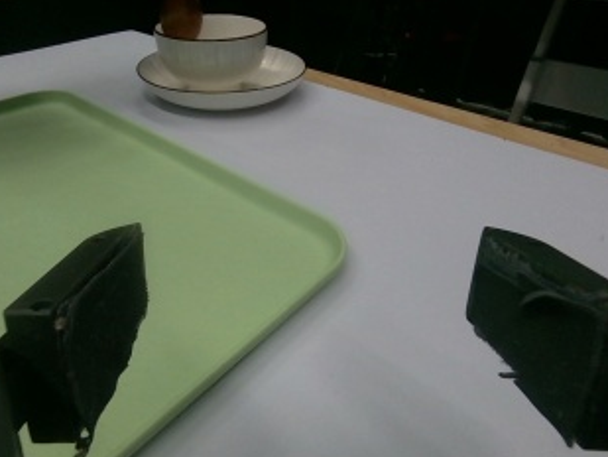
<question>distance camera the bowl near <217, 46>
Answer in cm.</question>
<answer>38.6 centimetres</answer>
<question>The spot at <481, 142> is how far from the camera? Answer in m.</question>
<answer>0.405 metres</answer>
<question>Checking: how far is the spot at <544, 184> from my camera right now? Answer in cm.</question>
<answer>35.1 centimetres</answer>
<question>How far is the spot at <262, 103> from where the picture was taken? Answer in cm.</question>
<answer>41.7 centimetres</answer>
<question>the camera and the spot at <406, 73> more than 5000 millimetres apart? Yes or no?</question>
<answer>No</answer>
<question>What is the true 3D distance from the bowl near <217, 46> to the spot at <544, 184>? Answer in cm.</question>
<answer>29.9 centimetres</answer>
